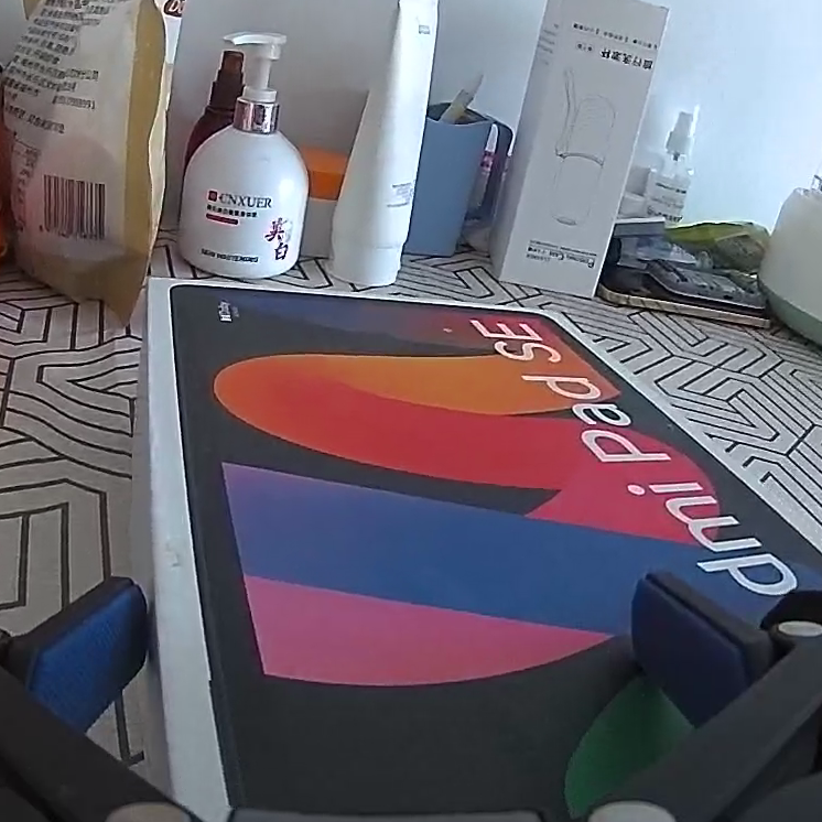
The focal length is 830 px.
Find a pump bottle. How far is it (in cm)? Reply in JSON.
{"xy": [244, 197], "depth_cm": 45.6}
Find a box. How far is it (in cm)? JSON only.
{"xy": [598, 43], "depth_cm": 48.5}
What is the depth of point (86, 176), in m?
0.370
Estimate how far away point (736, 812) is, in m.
0.061
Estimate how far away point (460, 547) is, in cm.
17.0
